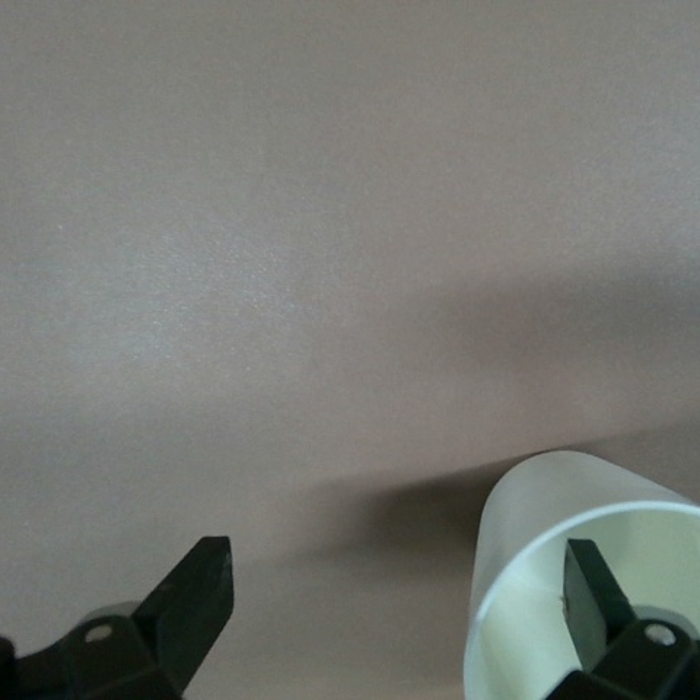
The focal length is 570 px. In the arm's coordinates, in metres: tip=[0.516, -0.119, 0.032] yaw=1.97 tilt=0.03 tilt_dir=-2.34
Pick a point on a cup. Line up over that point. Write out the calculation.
Cup: pixel (680, 557)
Going straight down, the gripper lands at: (406, 521)
Gap right in the image ~ 0.096 m
Gap up in the image ~ -0.011 m
Image right, in the arm's axes = (cos(yaw), sin(yaw)) = (cos(1.97), sin(1.97)) = (-0.389, 0.921)
Image up, in the arm's axes = (-sin(yaw), cos(yaw)) = (-0.921, -0.389)
Move = gap right * image right + gap up * image up = 0.096 * (-0.389, 0.921) + (-0.011) * (-0.921, -0.389) = (-0.027, 0.093) m
New position = tip + move = (0.516, -0.119) + (-0.027, 0.093) = (0.489, -0.026) m
Length of the move = sqrt((-0.027)**2 + 0.093**2) = 0.097 m
Lined up already (within 0.02 m)? 0.097 >= 0.02, so no
